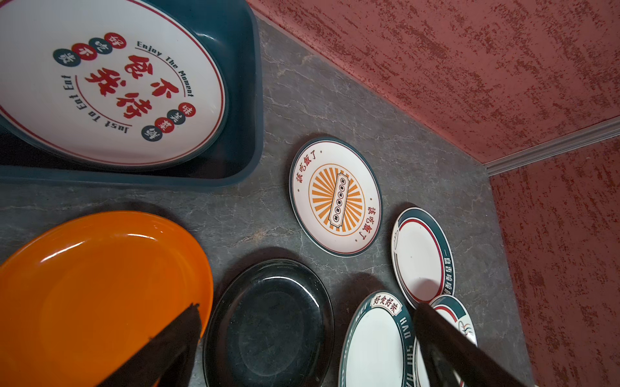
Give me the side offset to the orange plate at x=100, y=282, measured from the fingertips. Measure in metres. Left 0.175 m.
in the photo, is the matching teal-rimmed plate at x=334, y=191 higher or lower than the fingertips Higher.
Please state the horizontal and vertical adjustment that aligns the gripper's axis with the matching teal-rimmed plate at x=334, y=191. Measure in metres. Right 0.046 m and down 0.069 m.
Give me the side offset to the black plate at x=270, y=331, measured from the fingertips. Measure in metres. Left 0.041 m.
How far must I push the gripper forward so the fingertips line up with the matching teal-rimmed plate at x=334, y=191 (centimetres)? Roughly 25.3 cm.
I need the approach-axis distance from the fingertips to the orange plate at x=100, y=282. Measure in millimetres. Roughly 74 mm.
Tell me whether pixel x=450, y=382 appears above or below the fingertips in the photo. Below.
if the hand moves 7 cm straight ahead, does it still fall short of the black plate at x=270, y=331 Yes.
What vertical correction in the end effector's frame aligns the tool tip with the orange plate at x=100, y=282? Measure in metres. Down 0.060 m.
